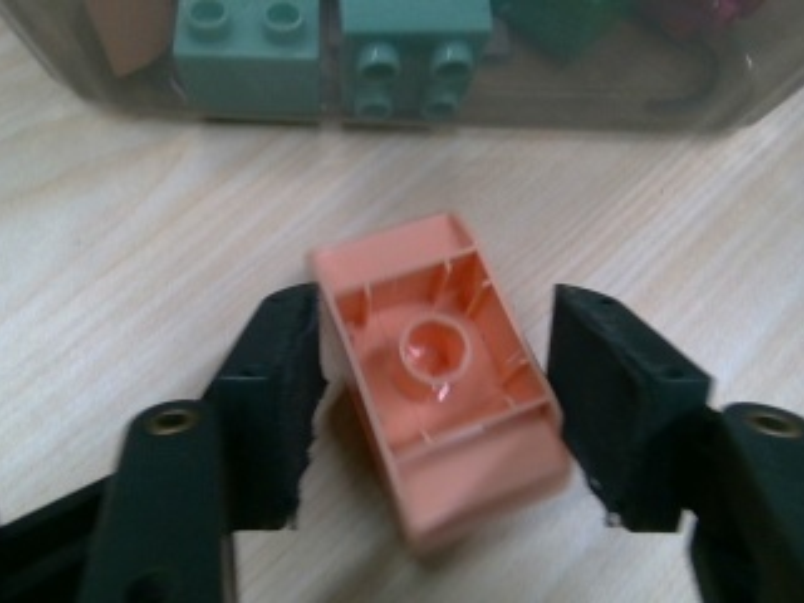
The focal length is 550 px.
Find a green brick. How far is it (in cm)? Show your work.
Location: (247, 41)
Edges: (174, 59), (317, 59)
Apparent size = 317 - 174 = 143 px
Physical size ≈ 3.1 cm
Depth = focal length * physical size / apparent size = 550 * 3.1 / 143 = 11.9 cm
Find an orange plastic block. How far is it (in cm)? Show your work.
Location: (453, 398)
Edges: (390, 230), (498, 514)
Apparent size = sqrt((498 - 390)^2 + (514 - 230)^2) = 304 px
Physical size ≈ 5.1 cm
Depth = focal length * physical size / apparent size = 550 * 5.1 / 304 = 9.2 cm
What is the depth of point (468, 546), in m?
0.108
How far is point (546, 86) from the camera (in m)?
0.128
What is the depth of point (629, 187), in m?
0.143
